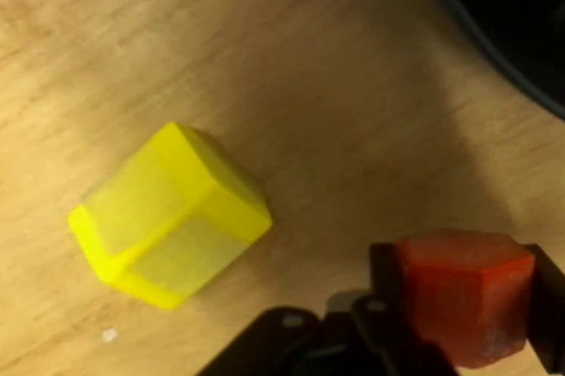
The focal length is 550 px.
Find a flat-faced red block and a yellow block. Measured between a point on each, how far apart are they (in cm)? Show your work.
Flat-faced red block: pixel (467, 268), depth ~ 14.1 cm
Yellow block: pixel (168, 222), depth ~ 14.1 cm
Difference in the image plane ~ 7.8 cm
Depth difference = 14.1 - 14.1 = 0.0 cm
Distance = sqrt(difference in the image plane**2 + depth difference**2) = sqrt(7.8**2 + 0.0**2) = 7.8 cm
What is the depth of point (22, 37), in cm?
15.5
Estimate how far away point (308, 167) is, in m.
0.178
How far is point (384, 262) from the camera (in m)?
0.151
